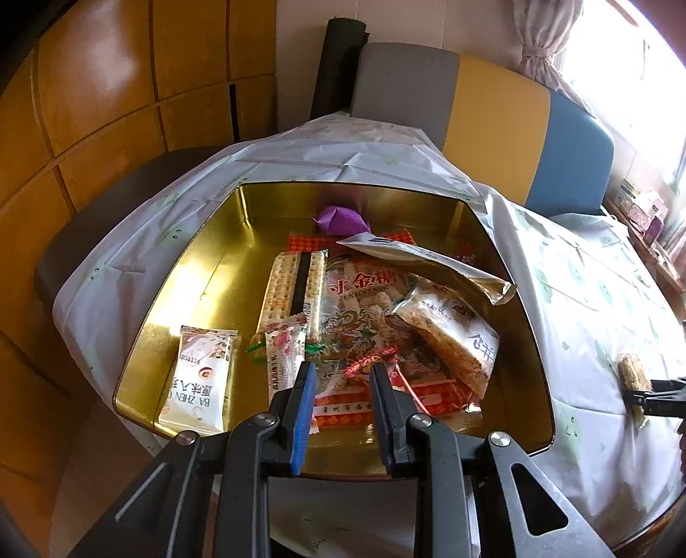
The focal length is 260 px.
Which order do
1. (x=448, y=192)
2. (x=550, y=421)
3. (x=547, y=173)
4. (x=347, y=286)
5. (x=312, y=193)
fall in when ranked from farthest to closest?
(x=547, y=173) > (x=448, y=192) > (x=312, y=193) > (x=347, y=286) > (x=550, y=421)

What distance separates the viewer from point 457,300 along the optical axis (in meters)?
0.20

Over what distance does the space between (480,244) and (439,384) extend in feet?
0.51

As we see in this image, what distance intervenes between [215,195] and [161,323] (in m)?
0.26

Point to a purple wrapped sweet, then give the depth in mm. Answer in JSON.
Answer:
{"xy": [341, 219], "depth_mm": 263}

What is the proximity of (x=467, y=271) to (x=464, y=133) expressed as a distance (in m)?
0.85

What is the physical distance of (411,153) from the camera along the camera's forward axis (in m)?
0.48

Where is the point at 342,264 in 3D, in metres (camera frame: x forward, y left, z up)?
(0.247, -0.002, 0.033)

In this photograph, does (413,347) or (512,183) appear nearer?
(413,347)

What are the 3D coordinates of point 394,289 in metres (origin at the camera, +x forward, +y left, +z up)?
(0.210, -0.043, 0.008)

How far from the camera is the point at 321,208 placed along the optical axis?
29.7 centimetres

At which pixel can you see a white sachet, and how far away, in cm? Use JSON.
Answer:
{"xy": [200, 382], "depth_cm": 15.9}

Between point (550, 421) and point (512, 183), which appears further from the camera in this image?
point (512, 183)

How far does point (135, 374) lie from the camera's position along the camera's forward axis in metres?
0.13

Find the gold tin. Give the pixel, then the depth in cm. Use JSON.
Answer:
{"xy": [206, 266], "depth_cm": 23.2}

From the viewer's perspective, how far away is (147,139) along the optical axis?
20.98 inches

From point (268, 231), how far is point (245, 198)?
2.04 inches

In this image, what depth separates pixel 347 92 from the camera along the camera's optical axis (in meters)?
0.83

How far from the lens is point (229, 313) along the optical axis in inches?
8.51

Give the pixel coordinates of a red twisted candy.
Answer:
(371, 359)

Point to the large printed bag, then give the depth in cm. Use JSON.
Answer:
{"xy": [365, 309], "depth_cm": 20.3}

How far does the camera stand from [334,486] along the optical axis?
13.3 centimetres

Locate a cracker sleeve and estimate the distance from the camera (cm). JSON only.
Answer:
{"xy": [294, 288], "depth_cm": 20.9}
